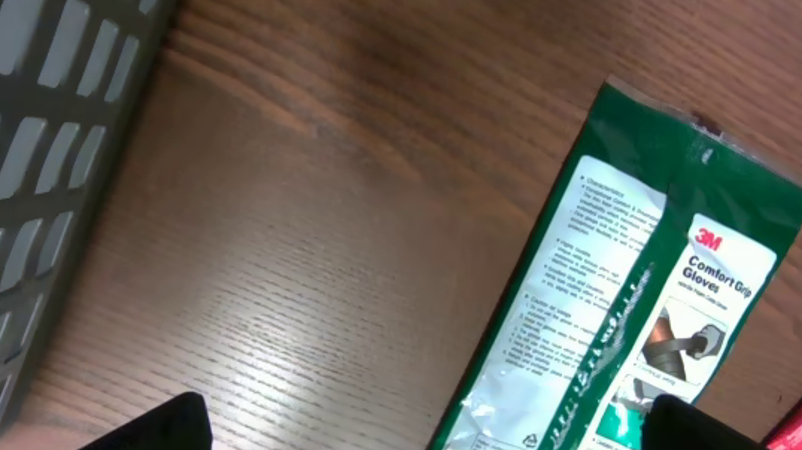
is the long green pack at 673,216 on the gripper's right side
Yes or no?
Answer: Yes.
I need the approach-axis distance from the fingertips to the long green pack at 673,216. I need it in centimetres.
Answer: 16.5 centimetres.
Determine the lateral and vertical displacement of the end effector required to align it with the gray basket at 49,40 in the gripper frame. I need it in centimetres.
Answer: Left: 10.4 centimetres, up: 6.6 centimetres.
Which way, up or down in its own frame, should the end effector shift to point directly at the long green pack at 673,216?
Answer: Down.
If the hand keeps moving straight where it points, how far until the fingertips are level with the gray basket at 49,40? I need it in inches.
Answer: 3.0 inches.
